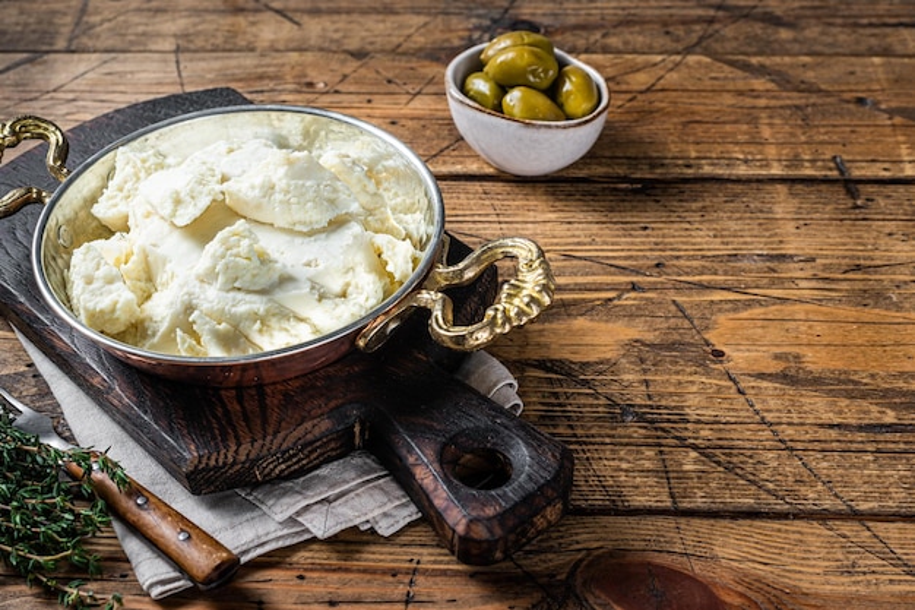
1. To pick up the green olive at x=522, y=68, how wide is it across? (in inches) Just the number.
0.8
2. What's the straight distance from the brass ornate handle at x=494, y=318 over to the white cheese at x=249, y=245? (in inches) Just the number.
4.4
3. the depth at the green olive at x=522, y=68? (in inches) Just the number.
34.2
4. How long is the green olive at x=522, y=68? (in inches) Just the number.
1.6
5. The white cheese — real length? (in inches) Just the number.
6.3
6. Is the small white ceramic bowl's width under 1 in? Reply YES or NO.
NO
